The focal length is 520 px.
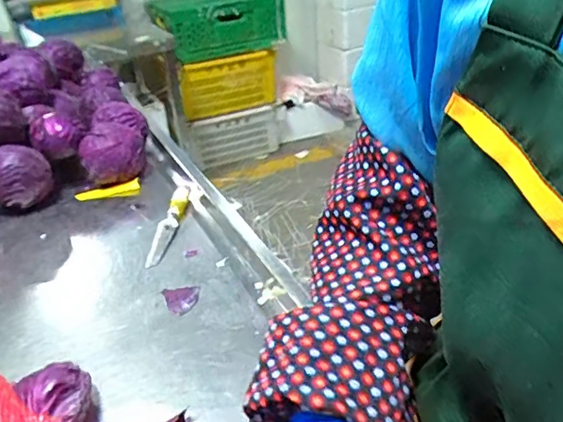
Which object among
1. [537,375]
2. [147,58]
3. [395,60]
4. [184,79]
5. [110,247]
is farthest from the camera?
[184,79]

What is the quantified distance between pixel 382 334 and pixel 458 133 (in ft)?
0.391

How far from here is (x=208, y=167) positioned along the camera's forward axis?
278.2 centimetres

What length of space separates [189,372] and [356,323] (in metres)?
0.318

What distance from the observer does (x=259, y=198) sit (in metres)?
2.604

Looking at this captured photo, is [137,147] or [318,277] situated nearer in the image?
[318,277]

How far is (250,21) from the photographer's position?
9.157ft

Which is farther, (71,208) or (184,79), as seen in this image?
(184,79)

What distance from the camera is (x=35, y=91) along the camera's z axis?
1.072 meters

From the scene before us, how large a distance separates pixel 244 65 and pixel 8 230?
2145 millimetres

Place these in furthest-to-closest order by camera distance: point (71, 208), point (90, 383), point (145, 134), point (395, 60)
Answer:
point (145, 134)
point (71, 208)
point (90, 383)
point (395, 60)

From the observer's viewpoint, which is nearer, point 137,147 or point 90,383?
point 90,383

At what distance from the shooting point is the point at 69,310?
0.671m

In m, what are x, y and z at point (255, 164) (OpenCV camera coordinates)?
(-0.150, -0.268, 2.953)

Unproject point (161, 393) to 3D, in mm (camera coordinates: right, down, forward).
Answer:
(-124, 188, 533)

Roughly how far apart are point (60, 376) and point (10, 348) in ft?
0.399

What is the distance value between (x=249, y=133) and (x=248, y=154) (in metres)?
0.117

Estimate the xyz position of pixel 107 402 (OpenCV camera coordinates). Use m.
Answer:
(-0.178, 0.196, 0.529)

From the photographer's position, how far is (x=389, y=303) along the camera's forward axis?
316mm

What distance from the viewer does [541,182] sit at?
0.707 ft

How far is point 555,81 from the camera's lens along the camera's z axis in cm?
20.7

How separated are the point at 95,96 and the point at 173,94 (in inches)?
56.71

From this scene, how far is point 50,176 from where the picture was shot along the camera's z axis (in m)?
0.932
